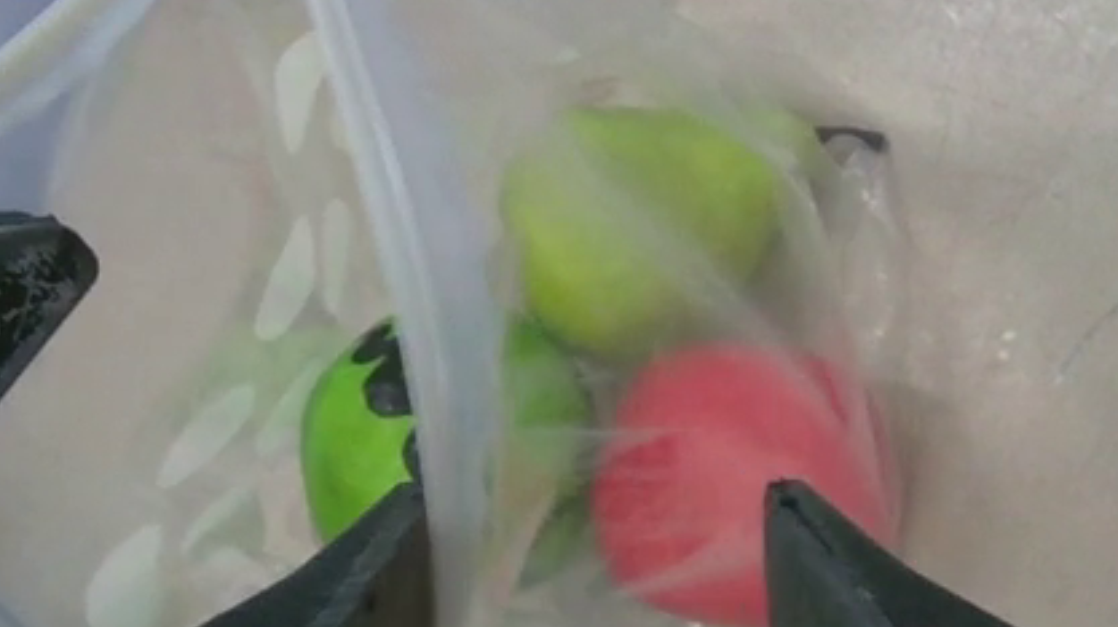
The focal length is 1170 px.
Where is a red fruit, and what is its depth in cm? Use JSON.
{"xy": [741, 416], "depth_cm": 27.2}
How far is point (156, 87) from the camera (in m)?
0.52
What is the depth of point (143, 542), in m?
0.48
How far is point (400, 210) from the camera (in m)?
0.13
